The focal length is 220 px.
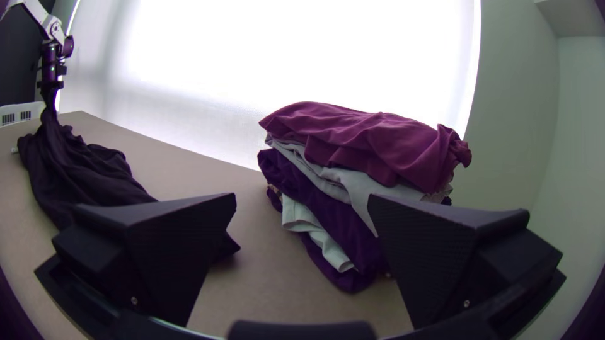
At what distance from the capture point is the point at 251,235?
0.980ft

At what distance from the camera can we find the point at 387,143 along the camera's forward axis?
9.01 inches

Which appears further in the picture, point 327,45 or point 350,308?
point 327,45

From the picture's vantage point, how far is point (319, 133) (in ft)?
0.984

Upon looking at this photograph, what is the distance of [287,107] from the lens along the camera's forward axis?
39.8 centimetres

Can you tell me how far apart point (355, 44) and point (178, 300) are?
67.0cm

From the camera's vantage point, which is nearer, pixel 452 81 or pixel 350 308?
pixel 350 308

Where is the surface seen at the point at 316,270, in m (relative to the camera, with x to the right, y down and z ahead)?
(0.018, 0.170, 0.257)

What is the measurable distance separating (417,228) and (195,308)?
0.705ft

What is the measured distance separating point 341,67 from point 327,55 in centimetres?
5.5

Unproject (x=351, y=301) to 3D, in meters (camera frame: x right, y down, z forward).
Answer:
(0.059, 0.191, 0.208)

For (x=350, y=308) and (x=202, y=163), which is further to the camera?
(x=202, y=163)

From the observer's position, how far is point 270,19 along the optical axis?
1.860 feet

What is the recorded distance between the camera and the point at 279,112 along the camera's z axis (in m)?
0.392

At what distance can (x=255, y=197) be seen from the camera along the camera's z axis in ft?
1.376

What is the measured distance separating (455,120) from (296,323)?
781 millimetres

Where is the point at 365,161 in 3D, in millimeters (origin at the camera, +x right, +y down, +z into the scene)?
(74, 20, 248)

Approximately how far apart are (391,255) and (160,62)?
81.2cm

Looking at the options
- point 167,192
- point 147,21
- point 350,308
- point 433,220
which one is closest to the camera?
point 433,220

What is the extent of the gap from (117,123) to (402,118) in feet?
3.169

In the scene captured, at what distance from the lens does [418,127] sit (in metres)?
0.241

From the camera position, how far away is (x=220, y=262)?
0.225m

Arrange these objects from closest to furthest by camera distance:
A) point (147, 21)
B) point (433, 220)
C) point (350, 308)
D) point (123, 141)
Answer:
point (433, 220)
point (350, 308)
point (123, 141)
point (147, 21)
